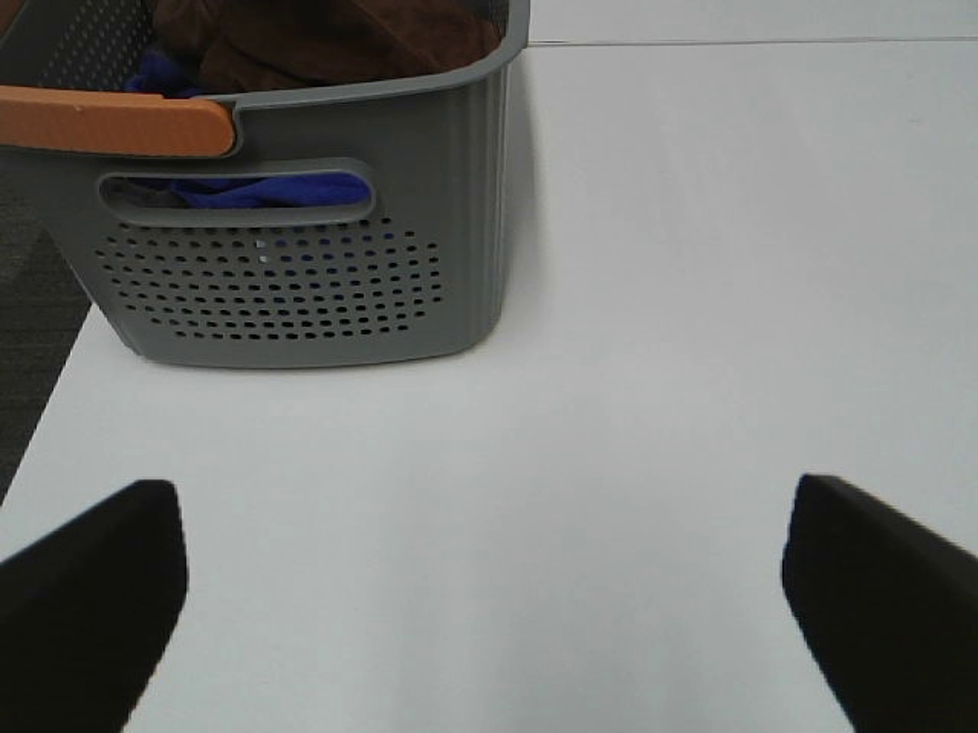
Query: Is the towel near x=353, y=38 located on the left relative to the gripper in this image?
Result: Yep.
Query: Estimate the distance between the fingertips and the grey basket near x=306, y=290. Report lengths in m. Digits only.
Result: 0.289
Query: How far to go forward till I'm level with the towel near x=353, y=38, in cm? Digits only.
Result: 40.6
